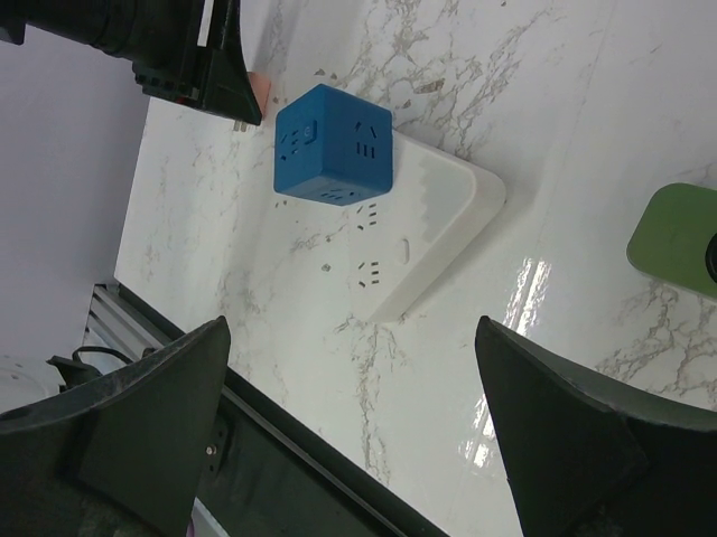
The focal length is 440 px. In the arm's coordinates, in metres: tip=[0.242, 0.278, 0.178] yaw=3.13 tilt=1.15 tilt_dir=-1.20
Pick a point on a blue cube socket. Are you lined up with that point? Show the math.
Blue cube socket: at (334, 137)
Going straight down, the gripper lands at: (519, 330)
Gap right in the image ≈ -0.073 m
Gap up in the image ≈ 0.118 m
Image right, in the arm's axes = (cos(yaw), sin(yaw)) = (cos(3.13), sin(3.13)) = (-1.000, 0.012)
Image up, in the arm's axes = (-sin(yaw), cos(yaw)) = (-0.012, -1.000)
Move = gap right × image right + gap up × image up = -0.073 × (-1.000, 0.012) + 0.118 × (-0.012, -1.000) = (0.072, -0.119) m
Goal = tip + move = (0.242, 0.278) + (0.072, -0.119) = (0.314, 0.159) m
Distance to move = √(0.072² + (-0.119)²) = 0.139 m
Lined up (within 0.02 m)? 0.139 ≥ 0.02, so no
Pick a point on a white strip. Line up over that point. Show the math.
White strip: at (203, 38)
Going straight down, the gripper lands at: (519, 330)
Gap right in the image ≈ -0.227 m
Gap up in the image ≈ 0.255 m
Image right, in the arm's axes = (cos(yaw), sin(yaw)) = (cos(3.13), sin(3.13)) = (-1.000, 0.012)
Image up, in the arm's axes = (-sin(yaw), cos(yaw)) = (-0.012, -1.000)
Move = gap right × image right + gap up × image up = -0.227 × (-1.000, 0.012) + 0.255 × (-0.012, -1.000) = (0.224, -0.258) m
Goal = tip + move = (0.242, 0.278) + (0.224, -0.258) = (0.466, 0.020) m
Distance to move = √(0.224² + (-0.258)²) = 0.342 m
Lined up already (within 0.02 m)? 0.342 ≥ 0.02, so no
